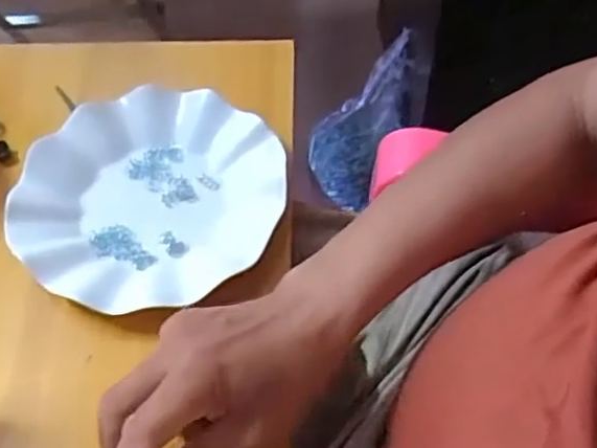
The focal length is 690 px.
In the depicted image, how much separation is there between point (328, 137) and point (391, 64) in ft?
0.497

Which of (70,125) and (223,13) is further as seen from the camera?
(223,13)

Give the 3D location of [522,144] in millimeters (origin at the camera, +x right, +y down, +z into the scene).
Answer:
(137, -48, 423)

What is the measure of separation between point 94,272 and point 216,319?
0.121m

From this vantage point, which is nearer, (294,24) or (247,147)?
(247,147)

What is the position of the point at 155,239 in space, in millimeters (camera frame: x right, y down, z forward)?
(-98, 10, 470)

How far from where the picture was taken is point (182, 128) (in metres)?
0.520

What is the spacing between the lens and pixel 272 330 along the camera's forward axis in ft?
1.197

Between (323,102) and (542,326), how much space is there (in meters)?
1.272

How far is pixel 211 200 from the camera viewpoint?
488mm

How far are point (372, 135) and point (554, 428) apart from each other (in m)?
0.806

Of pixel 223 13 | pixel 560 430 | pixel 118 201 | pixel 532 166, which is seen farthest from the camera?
pixel 223 13

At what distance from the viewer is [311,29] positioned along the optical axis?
145.8 cm

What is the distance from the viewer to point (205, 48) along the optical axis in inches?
23.28

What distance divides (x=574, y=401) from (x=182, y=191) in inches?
11.49

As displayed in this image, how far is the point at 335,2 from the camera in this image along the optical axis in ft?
4.752

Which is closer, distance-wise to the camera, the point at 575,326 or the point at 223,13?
the point at 575,326

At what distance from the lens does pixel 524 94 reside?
1.483ft

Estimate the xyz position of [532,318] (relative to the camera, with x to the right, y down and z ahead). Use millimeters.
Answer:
(121, 49, 355)

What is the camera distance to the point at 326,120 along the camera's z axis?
1093 mm

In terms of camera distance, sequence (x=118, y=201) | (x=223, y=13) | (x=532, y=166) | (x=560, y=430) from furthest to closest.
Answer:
(x=223, y=13)
(x=118, y=201)
(x=532, y=166)
(x=560, y=430)

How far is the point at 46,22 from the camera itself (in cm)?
123.5

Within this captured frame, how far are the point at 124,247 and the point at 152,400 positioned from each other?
0.151 meters
